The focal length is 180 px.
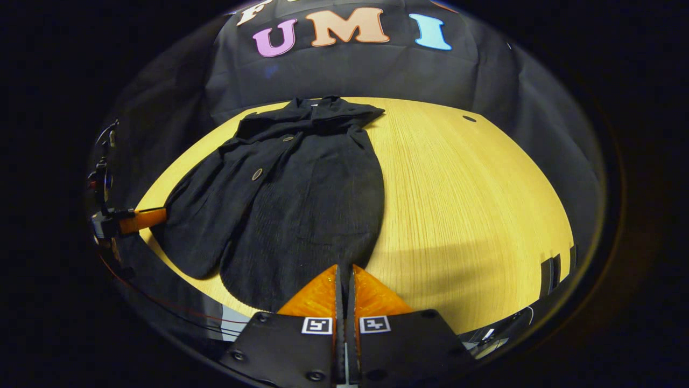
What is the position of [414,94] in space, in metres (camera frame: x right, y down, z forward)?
(0.336, -0.606, 0.593)

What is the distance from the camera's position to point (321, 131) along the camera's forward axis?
32.9cm

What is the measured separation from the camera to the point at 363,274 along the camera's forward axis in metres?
0.13

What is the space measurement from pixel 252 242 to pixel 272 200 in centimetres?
6.5

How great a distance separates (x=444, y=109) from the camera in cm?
50.1

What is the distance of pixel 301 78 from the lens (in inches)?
25.56

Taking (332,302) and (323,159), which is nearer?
(332,302)

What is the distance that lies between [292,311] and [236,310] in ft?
0.32

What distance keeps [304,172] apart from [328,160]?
0.146 ft

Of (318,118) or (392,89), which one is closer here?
(318,118)

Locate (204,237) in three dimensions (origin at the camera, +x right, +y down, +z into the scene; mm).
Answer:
(-171, 37, 170)

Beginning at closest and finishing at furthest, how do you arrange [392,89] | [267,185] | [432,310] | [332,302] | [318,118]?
[432,310], [332,302], [267,185], [318,118], [392,89]

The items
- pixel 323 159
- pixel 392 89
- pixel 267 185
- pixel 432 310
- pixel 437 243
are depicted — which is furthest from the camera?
pixel 392 89

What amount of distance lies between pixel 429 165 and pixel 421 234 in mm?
151

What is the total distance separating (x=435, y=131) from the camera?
1.138 feet

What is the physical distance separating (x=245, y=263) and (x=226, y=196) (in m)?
0.12

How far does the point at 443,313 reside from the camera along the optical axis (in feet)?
0.37

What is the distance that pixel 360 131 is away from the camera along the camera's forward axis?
32.7 centimetres

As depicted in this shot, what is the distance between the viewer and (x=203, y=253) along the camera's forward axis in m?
0.16

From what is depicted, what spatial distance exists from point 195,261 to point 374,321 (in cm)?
21.0

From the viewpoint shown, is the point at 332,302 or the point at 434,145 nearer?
the point at 332,302

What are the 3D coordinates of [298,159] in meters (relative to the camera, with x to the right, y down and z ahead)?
(-0.069, -0.094, 0.271)

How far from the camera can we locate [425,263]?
0.15m
